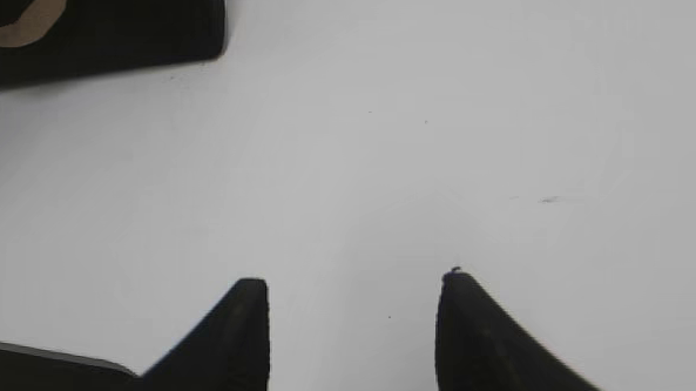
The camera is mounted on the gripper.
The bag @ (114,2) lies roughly 33.2 centimeters from the fingertips.
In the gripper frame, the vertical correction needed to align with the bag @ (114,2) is 3.6 centimeters up.
